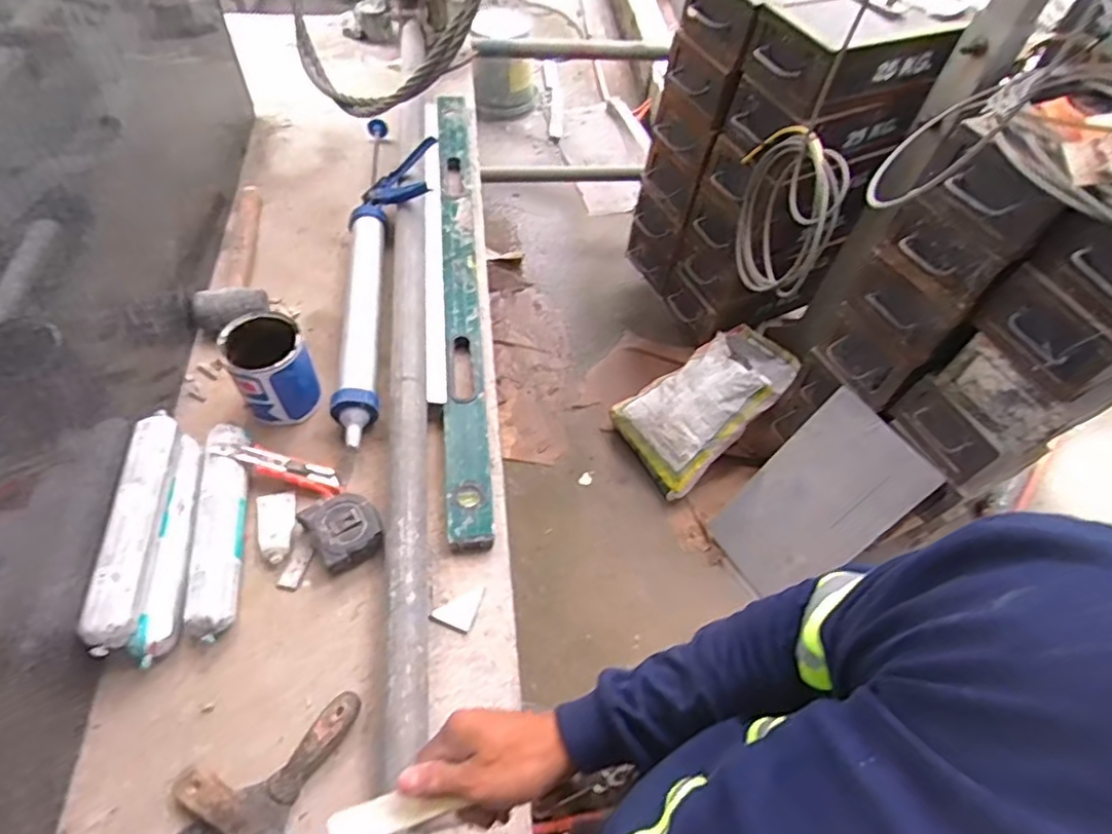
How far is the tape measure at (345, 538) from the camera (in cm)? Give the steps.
Edges: (313, 548), (379, 512)
Real size parallel to the image plane ≈ 9.1 cm
Apparent size = √((379 − 313)² + (548 − 512)²) = 75 px
Focal length ≈ 640 px
Distance = focal length × real size ÷ apparent size = 640 × 9.1 ÷ 75 = 77.7 cm
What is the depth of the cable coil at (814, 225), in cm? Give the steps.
Edges: (800, 124), (784, 299)
Real size parallel to the image plane ≈ 37.1 cm
Apparent size = √((800 − 784)² + (299 − 124)²) = 176 px
Distance = focal length × real size ÷ apparent size = 640 × 37.1 ÷ 176 = 134.9 cm
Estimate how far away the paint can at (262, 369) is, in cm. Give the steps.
Edges: (250, 314), (293, 425)
Real size parallel to the image plane ≈ 16.2 cm
Apparent size = √((293 − 250)² + (425 − 314)²) = 119 px
Distance = focal length × real size ÷ apparent size = 640 × 16.2 ÷ 119 = 87.1 cm
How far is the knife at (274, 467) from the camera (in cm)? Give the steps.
Edges: (208, 445), (342, 487)
Real size parallel to the image plane ≈ 18.0 cm
Apparent size = √((342 − 208)² + (487 − 445)²) = 140 px
Distance = focal length × real size ÷ apparent size = 640 × 18.0 ÷ 140 = 82.3 cm
